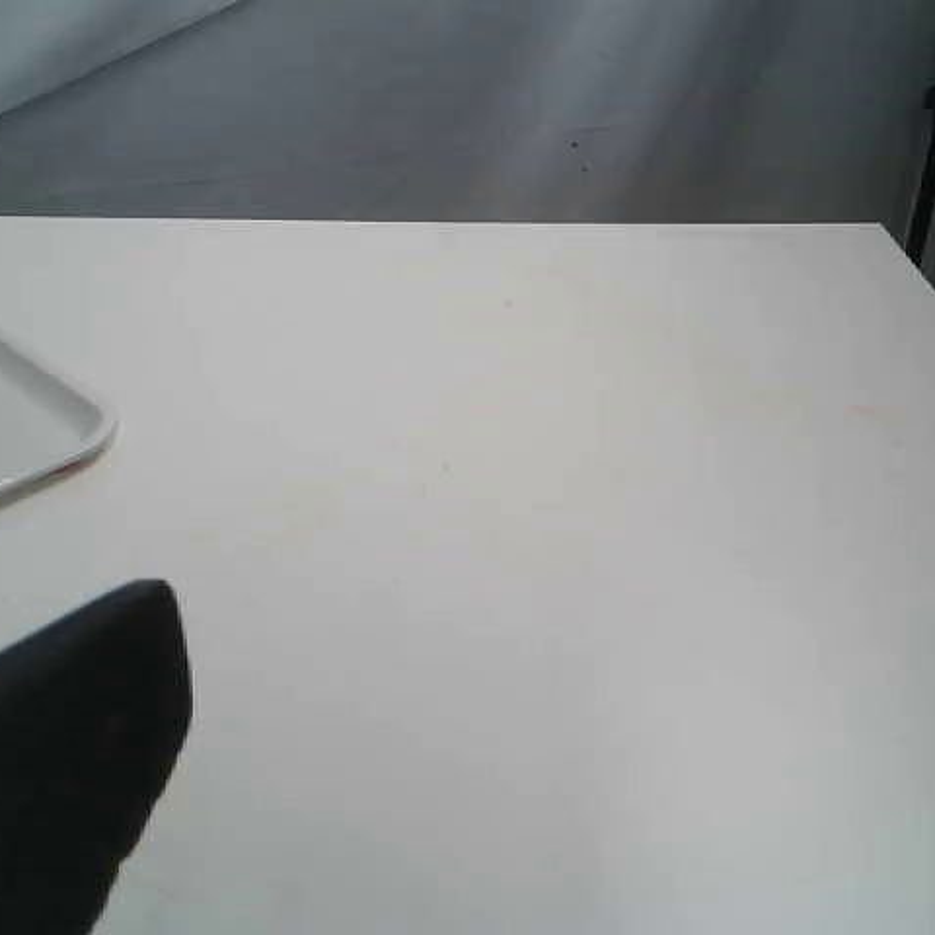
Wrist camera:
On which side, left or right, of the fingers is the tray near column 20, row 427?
left

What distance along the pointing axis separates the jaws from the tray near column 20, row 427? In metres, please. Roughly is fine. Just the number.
0.34

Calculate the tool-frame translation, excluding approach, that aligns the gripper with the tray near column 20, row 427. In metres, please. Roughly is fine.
0.26 left, then 0.09 down

